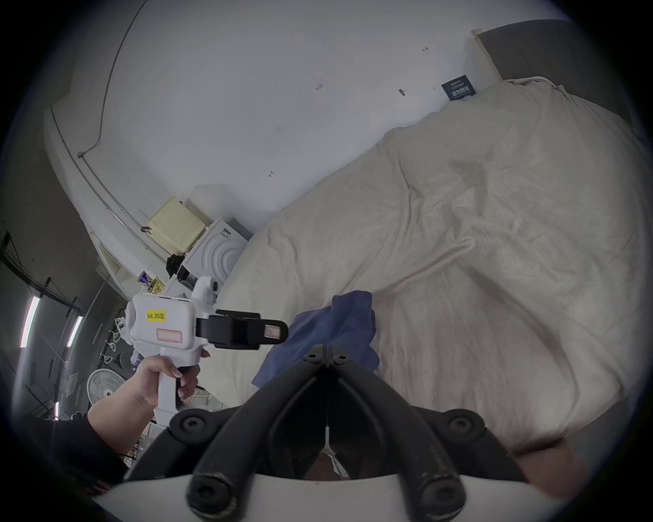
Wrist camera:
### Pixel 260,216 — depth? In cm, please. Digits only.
154.2

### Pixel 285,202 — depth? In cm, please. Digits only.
139.1

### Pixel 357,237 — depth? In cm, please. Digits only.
44.8

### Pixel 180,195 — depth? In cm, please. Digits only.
151.6

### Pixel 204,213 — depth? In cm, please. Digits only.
163.9

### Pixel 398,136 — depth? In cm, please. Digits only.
73.5

